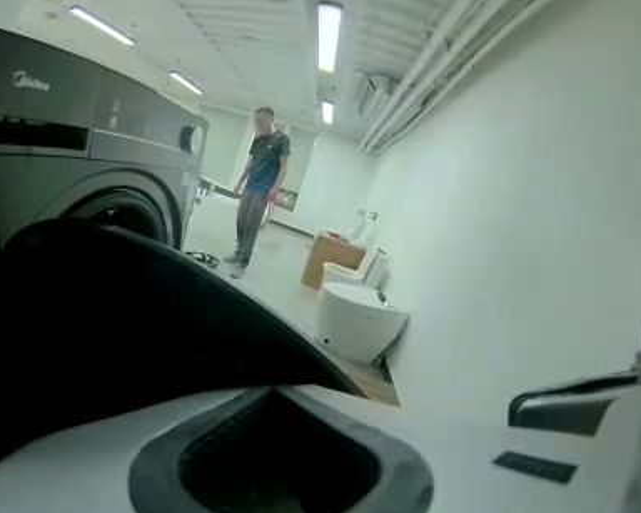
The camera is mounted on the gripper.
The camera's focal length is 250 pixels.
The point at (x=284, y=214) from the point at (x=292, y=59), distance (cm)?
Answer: approx. 321.4 cm
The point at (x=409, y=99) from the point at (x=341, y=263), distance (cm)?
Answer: approx. 212.4 cm
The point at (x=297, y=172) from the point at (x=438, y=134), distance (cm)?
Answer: approx. 351.1 cm
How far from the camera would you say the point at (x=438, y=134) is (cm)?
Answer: approx. 252.6 cm
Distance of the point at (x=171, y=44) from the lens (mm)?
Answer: approx. 2862 mm
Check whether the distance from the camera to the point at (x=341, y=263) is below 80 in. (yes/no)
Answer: no
